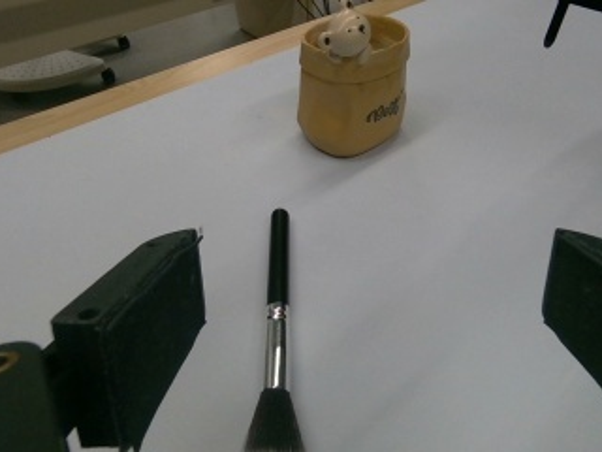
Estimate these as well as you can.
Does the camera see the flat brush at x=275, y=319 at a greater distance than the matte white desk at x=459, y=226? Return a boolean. False
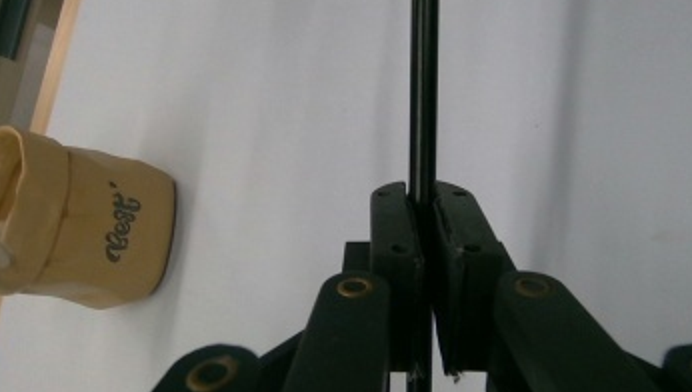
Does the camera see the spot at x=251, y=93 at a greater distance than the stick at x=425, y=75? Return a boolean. True
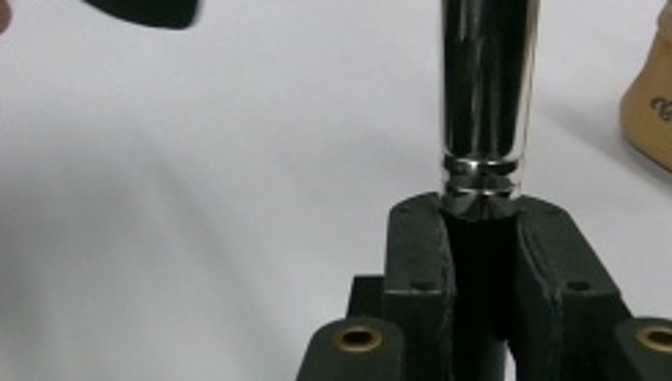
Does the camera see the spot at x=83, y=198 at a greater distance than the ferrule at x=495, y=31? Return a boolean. True
